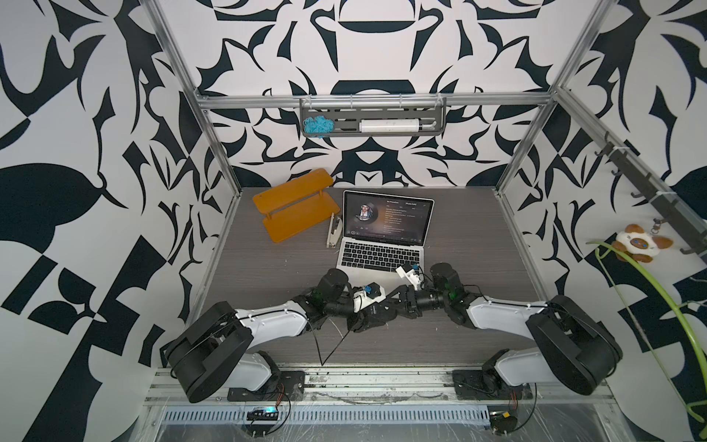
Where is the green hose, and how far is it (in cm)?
(632, 253), 62.7 cm
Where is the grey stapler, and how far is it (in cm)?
(336, 225), 107.0 cm
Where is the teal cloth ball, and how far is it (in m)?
(320, 125), 0.921 m
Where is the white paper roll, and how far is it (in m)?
(405, 127), 0.915 m
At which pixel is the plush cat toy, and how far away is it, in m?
(637, 244), 0.613 m
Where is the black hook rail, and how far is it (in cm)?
(636, 176), 64.2 cm
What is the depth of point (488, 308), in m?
0.605
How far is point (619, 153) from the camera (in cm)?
69.5
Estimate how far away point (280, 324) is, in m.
0.543
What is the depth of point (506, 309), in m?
0.555
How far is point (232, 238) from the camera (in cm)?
106.4
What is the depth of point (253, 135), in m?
1.056
